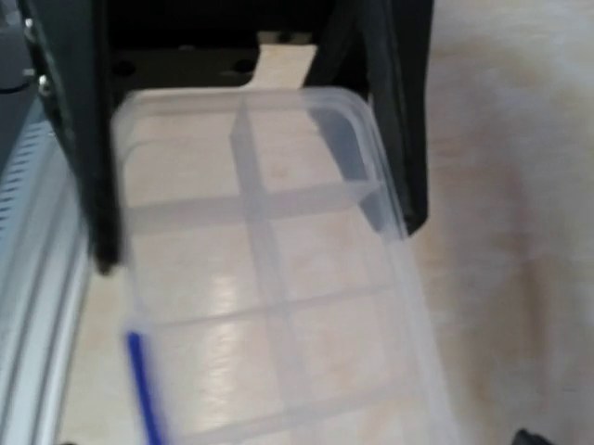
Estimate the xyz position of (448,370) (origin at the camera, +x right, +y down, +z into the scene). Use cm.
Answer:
(8.3, 7.9, 23.9)

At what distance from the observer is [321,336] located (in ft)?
0.869

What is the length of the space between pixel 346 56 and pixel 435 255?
0.567 feet

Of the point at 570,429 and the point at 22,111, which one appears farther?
the point at 22,111

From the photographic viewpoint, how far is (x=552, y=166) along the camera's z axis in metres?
0.289

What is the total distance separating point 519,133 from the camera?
309 mm

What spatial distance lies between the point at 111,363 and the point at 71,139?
0.765 feet

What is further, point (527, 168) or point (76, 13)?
point (527, 168)

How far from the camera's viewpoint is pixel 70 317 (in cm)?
30.8

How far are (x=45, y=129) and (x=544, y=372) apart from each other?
0.462m

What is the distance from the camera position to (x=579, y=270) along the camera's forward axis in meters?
0.250

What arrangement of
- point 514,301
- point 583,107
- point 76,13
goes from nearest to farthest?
point 76,13 → point 514,301 → point 583,107

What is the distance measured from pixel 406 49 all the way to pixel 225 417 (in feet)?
0.707

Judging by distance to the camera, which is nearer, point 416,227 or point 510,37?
point 416,227

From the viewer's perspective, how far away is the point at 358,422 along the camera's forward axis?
0.773 ft

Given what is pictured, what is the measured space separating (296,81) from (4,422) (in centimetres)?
33.7

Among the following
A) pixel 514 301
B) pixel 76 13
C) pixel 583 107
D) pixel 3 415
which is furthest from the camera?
pixel 583 107

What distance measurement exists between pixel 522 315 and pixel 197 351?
0.620ft

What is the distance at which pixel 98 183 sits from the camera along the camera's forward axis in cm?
8.6

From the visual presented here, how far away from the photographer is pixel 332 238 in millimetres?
298

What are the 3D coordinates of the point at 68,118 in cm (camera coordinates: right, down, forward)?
(-4.4, -2.1, 8.7)

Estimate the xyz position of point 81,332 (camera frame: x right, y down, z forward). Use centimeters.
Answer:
(-14.3, 7.4, 30.0)

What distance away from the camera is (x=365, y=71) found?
0.142 metres
